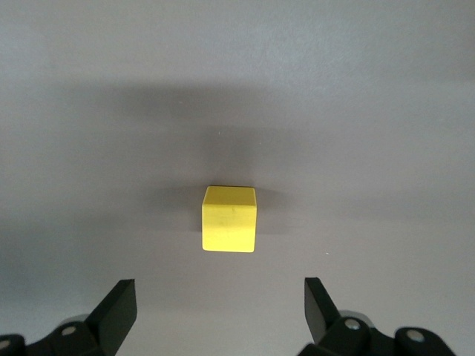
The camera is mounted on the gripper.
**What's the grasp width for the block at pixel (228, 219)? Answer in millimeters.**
About 49 mm.

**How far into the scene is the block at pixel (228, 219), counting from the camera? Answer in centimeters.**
The depth is 26.0 cm.

